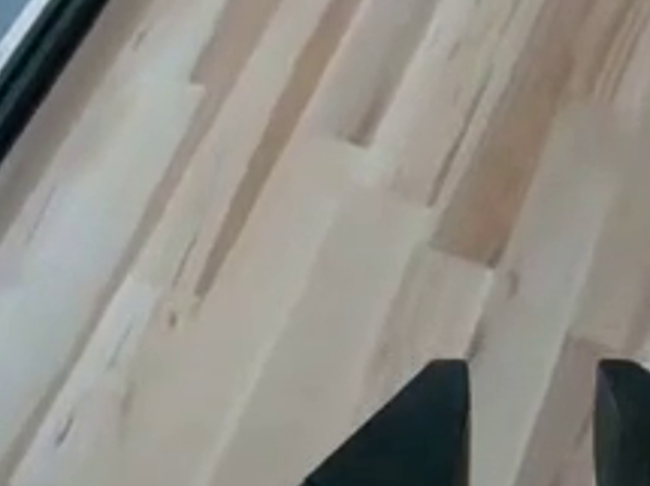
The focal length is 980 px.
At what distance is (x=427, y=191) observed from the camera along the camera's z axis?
529mm

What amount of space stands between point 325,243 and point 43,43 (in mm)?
203

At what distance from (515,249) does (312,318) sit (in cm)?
11.1

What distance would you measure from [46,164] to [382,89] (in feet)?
0.620

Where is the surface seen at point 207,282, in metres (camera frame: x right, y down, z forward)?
(-0.059, 0.020, 0.518)

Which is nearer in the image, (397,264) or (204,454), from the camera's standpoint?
(204,454)

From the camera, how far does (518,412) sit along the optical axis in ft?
1.546

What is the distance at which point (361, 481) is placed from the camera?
0.246 ft

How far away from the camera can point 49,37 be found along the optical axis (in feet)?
1.903

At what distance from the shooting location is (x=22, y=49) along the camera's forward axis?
56.7cm

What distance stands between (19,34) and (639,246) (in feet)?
1.202

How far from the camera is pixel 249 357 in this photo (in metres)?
0.498

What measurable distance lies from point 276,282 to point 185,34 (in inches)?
6.69

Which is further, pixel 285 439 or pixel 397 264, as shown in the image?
pixel 397 264

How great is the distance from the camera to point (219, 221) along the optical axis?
1.748 ft

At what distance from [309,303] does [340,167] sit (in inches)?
3.19

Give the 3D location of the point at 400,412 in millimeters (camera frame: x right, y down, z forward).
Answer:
(7, 15, 89)

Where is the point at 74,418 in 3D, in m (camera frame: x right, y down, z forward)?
(-0.119, 0.085, 0.494)

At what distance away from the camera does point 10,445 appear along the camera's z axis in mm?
491

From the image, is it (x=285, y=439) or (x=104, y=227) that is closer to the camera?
(x=285, y=439)

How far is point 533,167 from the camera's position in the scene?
0.529 meters
